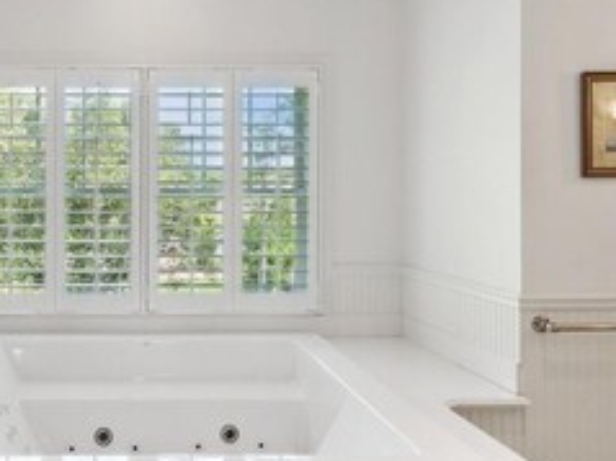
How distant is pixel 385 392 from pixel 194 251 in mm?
1338

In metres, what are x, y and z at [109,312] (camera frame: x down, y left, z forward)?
(0.39, 0.94, 3.83)

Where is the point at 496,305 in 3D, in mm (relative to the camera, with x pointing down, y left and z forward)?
(272, -668, 3281)

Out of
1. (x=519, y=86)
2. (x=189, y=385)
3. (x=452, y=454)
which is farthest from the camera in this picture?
(x=189, y=385)

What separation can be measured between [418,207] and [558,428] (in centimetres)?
119

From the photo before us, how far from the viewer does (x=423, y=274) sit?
3898 millimetres

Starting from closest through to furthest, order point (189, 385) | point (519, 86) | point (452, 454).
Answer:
point (452, 454), point (519, 86), point (189, 385)

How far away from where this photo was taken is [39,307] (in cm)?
377

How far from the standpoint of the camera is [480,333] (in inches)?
134

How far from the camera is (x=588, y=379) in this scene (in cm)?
319

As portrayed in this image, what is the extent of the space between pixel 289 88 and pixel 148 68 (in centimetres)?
69

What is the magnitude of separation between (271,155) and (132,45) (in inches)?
33.4

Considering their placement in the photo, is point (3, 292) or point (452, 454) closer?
point (452, 454)

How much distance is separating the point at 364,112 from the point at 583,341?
1484 mm

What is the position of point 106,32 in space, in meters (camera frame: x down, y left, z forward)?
(-0.94, 0.95, 3.78)

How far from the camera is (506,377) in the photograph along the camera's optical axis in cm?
321

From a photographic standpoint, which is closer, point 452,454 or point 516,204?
point 452,454

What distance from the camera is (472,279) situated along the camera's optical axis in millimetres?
3466

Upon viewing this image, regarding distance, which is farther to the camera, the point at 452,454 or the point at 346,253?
the point at 346,253

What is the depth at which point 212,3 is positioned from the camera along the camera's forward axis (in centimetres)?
388

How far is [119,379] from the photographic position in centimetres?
361

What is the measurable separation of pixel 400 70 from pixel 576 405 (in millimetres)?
1728

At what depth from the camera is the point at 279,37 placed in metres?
3.96
